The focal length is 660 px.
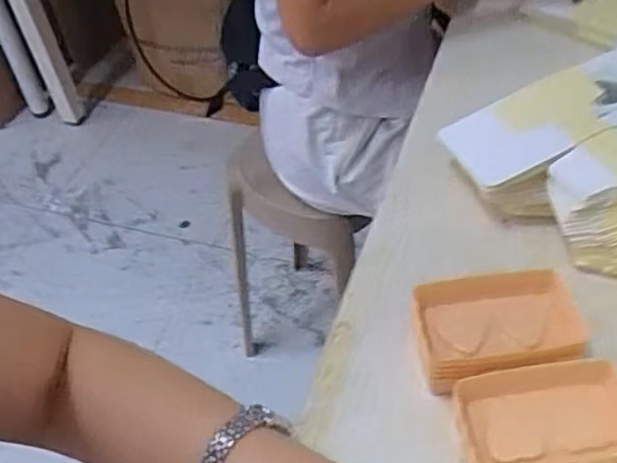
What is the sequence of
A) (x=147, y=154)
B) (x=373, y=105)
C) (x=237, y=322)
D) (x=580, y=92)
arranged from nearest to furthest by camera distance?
1. (x=580, y=92)
2. (x=373, y=105)
3. (x=237, y=322)
4. (x=147, y=154)

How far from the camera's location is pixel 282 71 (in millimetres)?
875

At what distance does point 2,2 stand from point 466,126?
1.63 metres

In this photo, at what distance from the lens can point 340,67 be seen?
2.710 feet

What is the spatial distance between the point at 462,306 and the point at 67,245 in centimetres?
135.4

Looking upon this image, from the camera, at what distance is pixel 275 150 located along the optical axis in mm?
926

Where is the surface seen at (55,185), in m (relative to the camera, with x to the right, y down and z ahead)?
(-0.660, -0.115, 1.781)

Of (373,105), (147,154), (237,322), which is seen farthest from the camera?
(147,154)

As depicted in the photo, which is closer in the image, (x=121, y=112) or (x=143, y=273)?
(x=143, y=273)

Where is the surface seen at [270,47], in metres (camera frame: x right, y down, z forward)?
(-0.047, -0.231, 0.869)

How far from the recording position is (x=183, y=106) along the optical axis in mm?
1884

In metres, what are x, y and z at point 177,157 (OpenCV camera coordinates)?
(-0.334, -0.185, 1.736)

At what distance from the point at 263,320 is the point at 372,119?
0.67m

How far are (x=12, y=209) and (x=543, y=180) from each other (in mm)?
1499

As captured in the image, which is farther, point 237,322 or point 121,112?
point 121,112

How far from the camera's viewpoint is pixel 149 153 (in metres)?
1.77

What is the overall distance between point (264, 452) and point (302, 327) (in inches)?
42.46

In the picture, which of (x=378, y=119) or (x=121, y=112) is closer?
(x=378, y=119)

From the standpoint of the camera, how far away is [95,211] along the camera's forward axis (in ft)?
5.47

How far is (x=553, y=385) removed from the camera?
15.33 inches

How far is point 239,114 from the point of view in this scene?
73.91 inches

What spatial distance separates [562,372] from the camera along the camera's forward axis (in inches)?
15.18

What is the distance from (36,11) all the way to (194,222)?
0.70m
